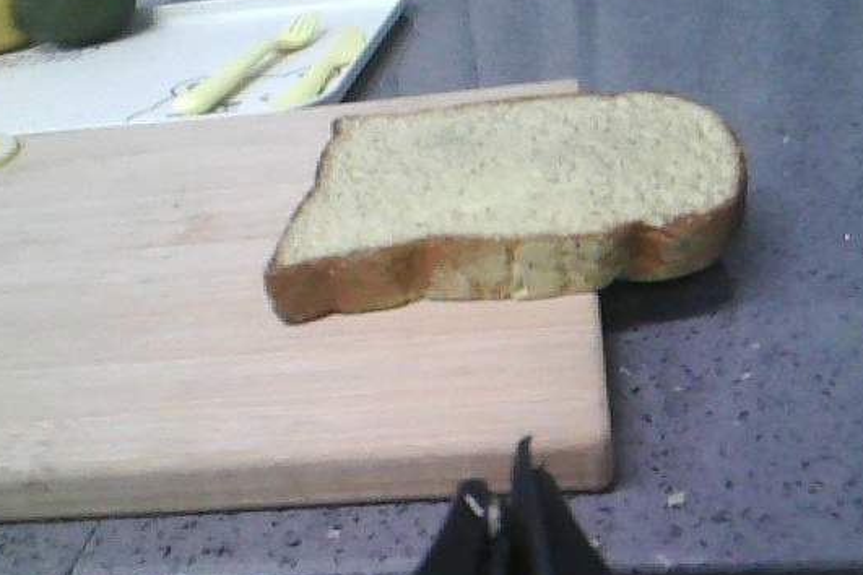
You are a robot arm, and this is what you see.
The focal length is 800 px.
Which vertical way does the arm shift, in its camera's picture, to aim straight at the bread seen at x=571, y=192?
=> Move up in the image.
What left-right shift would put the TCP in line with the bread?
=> 0.8 inches to the right.
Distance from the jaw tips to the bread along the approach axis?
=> Estimated 5.5 inches.
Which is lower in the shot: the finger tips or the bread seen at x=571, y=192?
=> The finger tips are lower in the shot.
